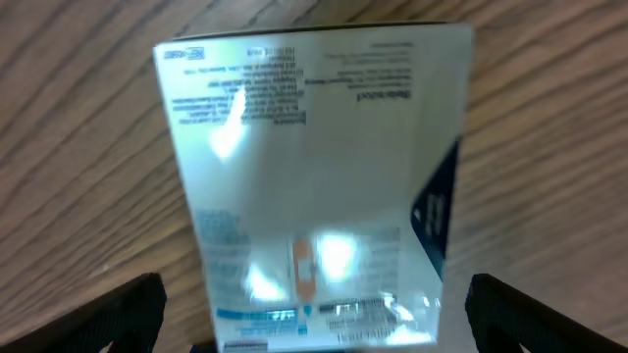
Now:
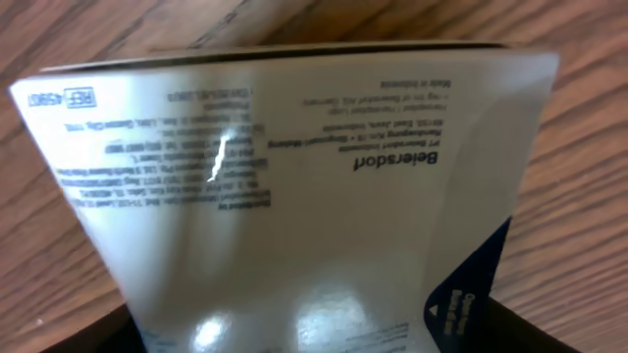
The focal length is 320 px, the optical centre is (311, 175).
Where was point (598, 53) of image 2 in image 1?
[529, 35]
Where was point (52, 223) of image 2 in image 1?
[119, 184]
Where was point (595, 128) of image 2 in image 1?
[535, 94]
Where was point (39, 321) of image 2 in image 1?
[106, 267]
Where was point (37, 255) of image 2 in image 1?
[107, 211]
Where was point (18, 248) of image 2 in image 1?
[93, 205]
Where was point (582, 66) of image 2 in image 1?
[519, 45]
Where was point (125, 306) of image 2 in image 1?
on the gripper
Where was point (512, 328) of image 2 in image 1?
on the gripper
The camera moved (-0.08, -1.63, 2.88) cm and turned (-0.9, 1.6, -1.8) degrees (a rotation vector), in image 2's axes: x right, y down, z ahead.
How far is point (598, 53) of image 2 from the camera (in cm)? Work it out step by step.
Match in image 1: (529, 35)
Lens distortion: small
Corrected for the turn = (529, 35) rotated by (0.9, -1.6, 1.8) degrees = (522, 38)
Disparity in x = 522 - 598 = -76 px
Pixels from centre = 522 - 311 = 211 px
Depth = (focal length * move right - pixels from centre * move ahead) / disparity = (320 * (-0.08) - 211 * 2.88) / (-76) = (-25.6 - 607.68) / (-76) = -633.28 / (-76) = 8.3 cm
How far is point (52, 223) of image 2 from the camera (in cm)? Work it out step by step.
Match in image 1: (119, 184)
Lens distortion: small
Corrected for the turn = (119, 184) rotated by (0.9, -1.6, 1.8) degrees = (107, 173)
Disparity in x = 107 - 52 = 55 px
Pixels from centre = 107 - 311 = -204 px
Depth = (focal length * move right - pixels from centre * move ahead) / disparity = (320 * (-0.08) - (-204) * 2.88) / 55 = (-25.6 - (-587.52)) / 55 = 561.92 / 55 = 10.2 cm
